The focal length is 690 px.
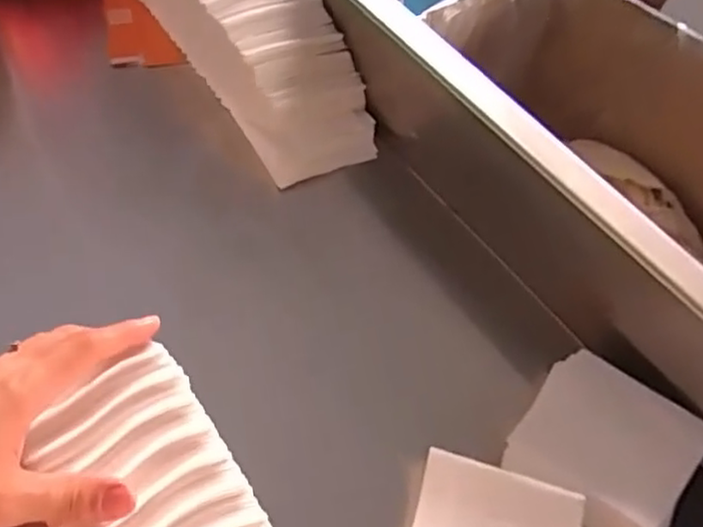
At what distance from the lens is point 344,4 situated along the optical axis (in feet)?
1.89

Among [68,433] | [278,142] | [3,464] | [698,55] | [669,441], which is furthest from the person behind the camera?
[698,55]

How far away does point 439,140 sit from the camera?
59.1 cm

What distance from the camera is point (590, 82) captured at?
38.68 inches

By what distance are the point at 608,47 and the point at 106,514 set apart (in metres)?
0.87

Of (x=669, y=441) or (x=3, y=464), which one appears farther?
(x=669, y=441)

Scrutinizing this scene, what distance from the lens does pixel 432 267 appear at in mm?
624

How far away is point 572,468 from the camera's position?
0.46 metres

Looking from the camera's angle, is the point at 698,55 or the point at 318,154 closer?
the point at 318,154

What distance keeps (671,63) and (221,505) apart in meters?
0.81

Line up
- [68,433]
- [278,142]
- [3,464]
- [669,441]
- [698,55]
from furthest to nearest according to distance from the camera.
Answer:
[698,55] → [278,142] → [669,441] → [68,433] → [3,464]

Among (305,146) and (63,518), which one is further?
(305,146)

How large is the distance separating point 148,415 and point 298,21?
35.6 cm

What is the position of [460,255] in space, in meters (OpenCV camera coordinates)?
(0.089, -0.009, 0.615)

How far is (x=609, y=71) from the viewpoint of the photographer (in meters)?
0.96

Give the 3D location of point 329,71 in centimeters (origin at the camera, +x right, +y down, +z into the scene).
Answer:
(-2.0, -16.2, 57.5)

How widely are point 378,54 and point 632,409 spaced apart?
317 millimetres

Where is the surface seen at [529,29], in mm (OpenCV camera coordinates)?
(236, -322, 976)

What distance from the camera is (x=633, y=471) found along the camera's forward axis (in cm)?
46.2

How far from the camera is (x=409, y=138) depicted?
59.8 cm

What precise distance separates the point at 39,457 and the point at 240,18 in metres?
0.38

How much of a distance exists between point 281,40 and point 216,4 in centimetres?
6.3

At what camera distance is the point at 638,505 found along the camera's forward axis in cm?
44.6
